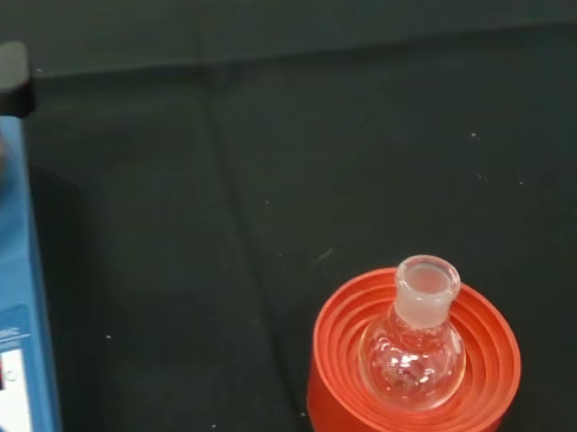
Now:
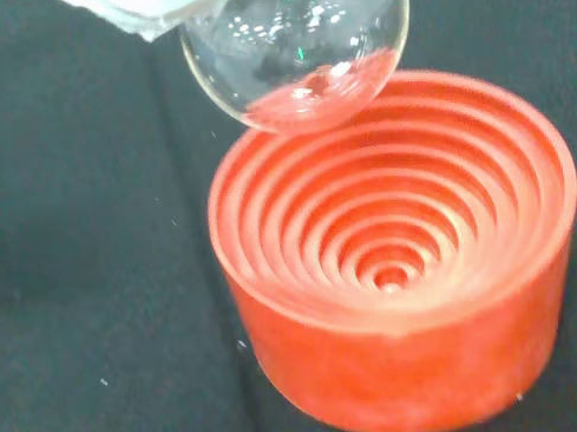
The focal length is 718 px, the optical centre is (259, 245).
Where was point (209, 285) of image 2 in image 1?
[280, 368]
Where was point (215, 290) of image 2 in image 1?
[284, 373]
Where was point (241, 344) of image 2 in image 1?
[302, 414]
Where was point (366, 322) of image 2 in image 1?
[403, 431]
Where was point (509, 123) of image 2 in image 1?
[487, 318]
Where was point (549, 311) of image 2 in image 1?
out of view
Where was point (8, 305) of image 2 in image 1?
[142, 358]
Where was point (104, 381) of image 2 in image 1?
[213, 425]
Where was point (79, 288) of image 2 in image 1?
[192, 355]
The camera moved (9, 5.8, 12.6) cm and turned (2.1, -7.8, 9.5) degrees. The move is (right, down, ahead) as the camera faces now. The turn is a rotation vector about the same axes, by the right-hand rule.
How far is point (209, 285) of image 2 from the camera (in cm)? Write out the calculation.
In image 1: (280, 368)
Lens distortion: small
Without the rotation = (280, 368) rotated by (-2.1, 7.8, -9.5) degrees = (402, 384)
Shift in x = 402 − 209 = 193 px
Pixels from centre = 402 − 259 = 143 px
Depth = (focal length × move right − pixels from centre × move ahead) ÷ shift = (718 × 9 − 143 × 12.6) ÷ 193 = (6462 − 1801.8) ÷ 193 = 4660.2 ÷ 193 = 24.1 cm
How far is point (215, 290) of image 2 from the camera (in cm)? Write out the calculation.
In image 1: (284, 373)
Lens distortion: small
Without the rotation = (284, 373) rotated by (-2.1, 7.8, -9.5) degrees = (407, 388)
Shift in x = 407 − 215 = 192 px
Pixels from centre = 407 − 259 = 148 px
Depth = (focal length × move right − pixels from centre × move ahead) ÷ shift = (718 × 9 − 148 × 12.6) ÷ 192 = (6462 − 1864.8) ÷ 192 = 4597.2 ÷ 192 = 23.9 cm
